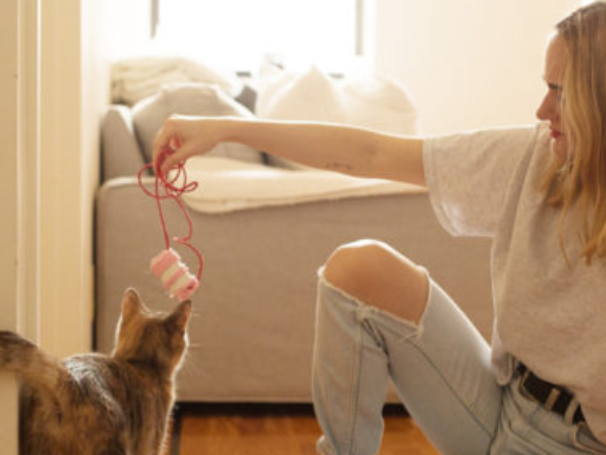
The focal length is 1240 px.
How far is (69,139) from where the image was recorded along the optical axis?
9.21 feet

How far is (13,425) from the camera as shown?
157 centimetres

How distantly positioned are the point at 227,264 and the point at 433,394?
114 centimetres

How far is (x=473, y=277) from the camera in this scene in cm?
297

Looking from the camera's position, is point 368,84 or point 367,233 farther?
point 368,84

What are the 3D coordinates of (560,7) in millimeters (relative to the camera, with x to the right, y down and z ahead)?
(980, -838, 4764)

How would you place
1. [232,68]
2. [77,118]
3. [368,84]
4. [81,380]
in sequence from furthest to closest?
[232,68] > [368,84] > [77,118] > [81,380]

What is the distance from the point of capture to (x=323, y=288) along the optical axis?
1857 mm

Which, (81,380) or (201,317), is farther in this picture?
(201,317)

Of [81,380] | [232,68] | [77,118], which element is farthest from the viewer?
[232,68]

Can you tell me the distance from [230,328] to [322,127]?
1199 mm

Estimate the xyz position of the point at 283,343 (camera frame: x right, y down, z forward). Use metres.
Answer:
(-0.05, 0.27, 2.92)

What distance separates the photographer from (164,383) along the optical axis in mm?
1832

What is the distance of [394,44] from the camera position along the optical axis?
4.84 metres

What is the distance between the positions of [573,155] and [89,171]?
1.57 meters

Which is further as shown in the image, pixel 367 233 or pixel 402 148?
pixel 367 233

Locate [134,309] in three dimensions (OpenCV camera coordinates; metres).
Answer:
(-0.25, 0.12, 1.84)

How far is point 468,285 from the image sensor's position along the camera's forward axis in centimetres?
297

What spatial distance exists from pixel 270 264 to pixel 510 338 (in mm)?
1209

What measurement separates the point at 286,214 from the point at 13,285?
139 centimetres

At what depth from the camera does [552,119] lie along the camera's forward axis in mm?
1687

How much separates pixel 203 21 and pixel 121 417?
12.0ft

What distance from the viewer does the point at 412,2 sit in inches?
190
